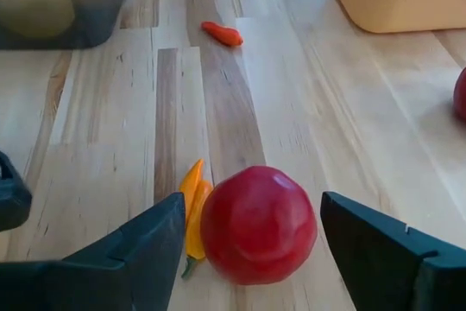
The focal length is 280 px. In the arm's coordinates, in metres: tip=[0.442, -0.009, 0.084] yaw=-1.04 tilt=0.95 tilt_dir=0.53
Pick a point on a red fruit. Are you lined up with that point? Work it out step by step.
Red fruit: at (259, 225)
Where the gripper would land if lowered straight down: (253, 233)
Offset right in the image ~ 0.003 m
Offset up in the image ~ 0.004 m
Image right, in the arm's axes = (cos(yaw), sin(yaw)) = (cos(-1.04), sin(-1.04)) = (0.506, -0.862)
Image up, in the arm's axes = (-sin(yaw), cos(yaw)) = (0.862, 0.506)
Move = offset right * image right + offset up * image up = 0.003 * (0.506, -0.862) + 0.004 * (0.862, 0.506) = (0.005, -0.001) m
Target = tip + move = (0.442, -0.009) + (0.005, -0.001) = (0.447, -0.010) m
Distance to move = sqrt(0.005**2 + (-0.001)**2) = 0.005 m
Lined up (within 0.02 m)? 0.005 < 0.02, so yes
